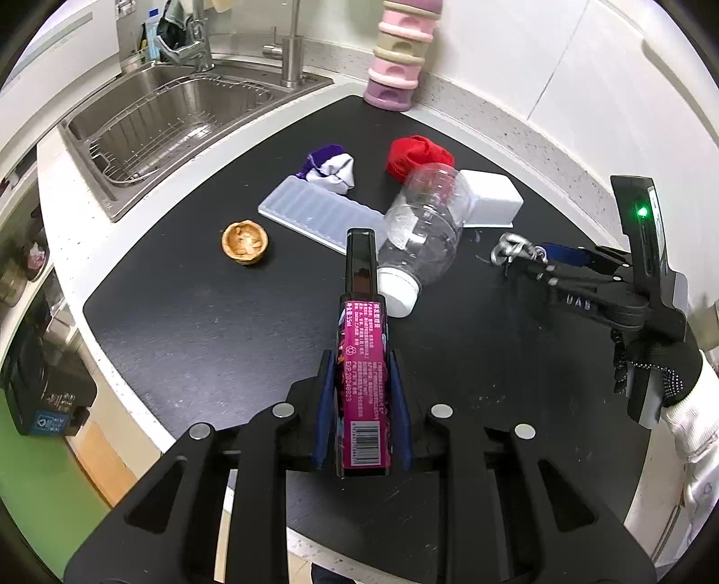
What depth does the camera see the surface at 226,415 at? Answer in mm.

It's 151 millimetres away.

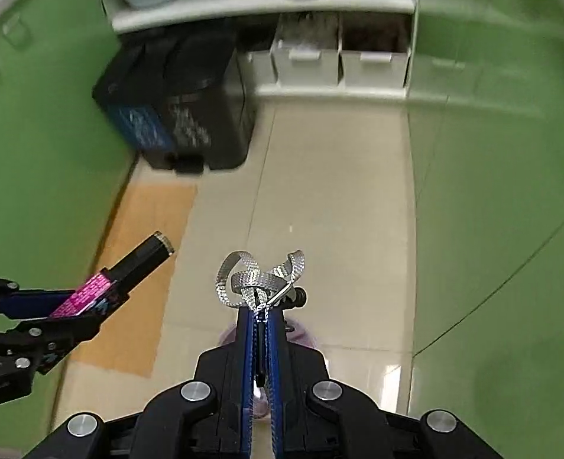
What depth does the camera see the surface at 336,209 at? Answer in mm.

It's 1022 millimetres away.

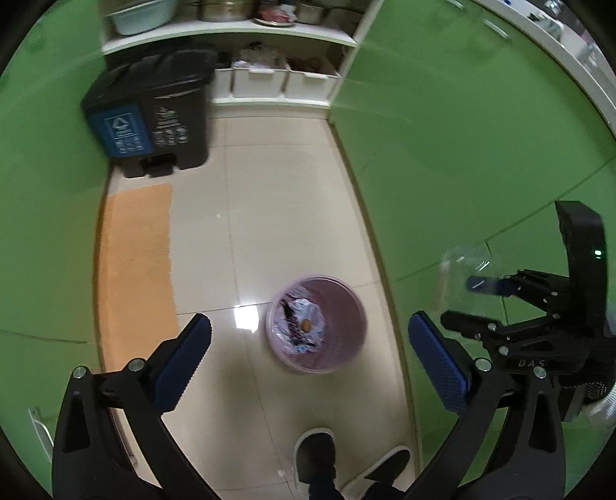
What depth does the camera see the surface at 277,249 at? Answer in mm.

It's 723 millimetres away.

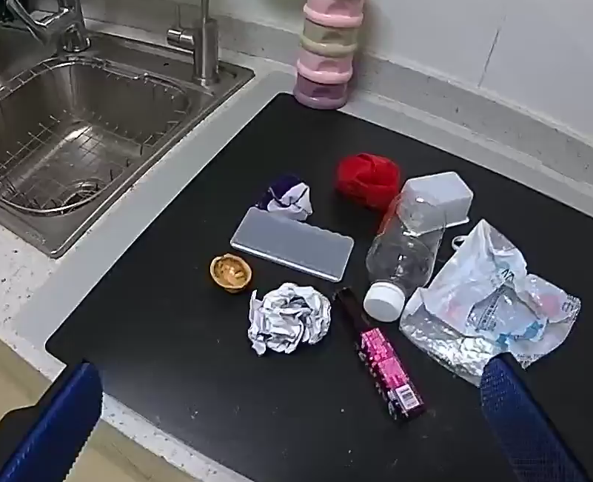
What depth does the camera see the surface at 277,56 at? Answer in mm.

It's 658 millimetres away.

